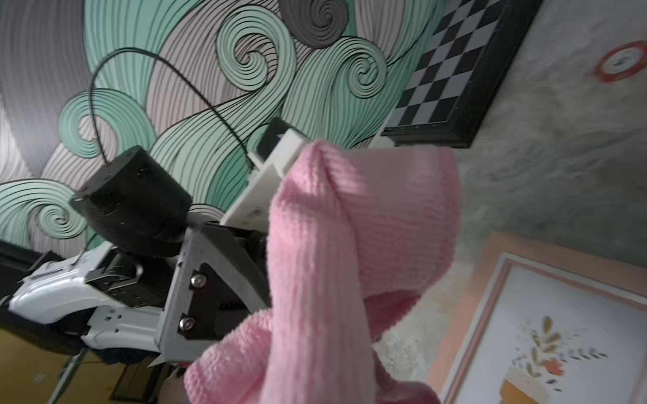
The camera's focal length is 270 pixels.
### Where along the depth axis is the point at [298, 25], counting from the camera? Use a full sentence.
The distance from the camera to the point at [298, 25] is 570mm.

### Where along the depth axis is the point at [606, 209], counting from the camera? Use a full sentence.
The distance from the camera to the point at [606, 209] is 222mm.

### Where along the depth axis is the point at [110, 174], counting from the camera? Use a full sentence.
The distance from the camera to the point at [110, 174] is 187mm.

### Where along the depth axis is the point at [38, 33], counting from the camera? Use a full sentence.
The distance from the camera to the point at [38, 33] is 472mm.

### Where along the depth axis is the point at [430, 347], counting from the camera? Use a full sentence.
The distance from the camera to the point at [430, 347] is 295mm.

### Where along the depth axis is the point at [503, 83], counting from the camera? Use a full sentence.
The distance from the camera to the point at [503, 83] is 351mm.

